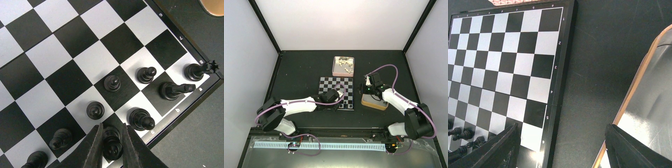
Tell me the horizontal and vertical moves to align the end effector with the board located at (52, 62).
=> 5.7 cm to the left, 3.5 cm up
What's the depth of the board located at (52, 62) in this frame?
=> 12.7 cm
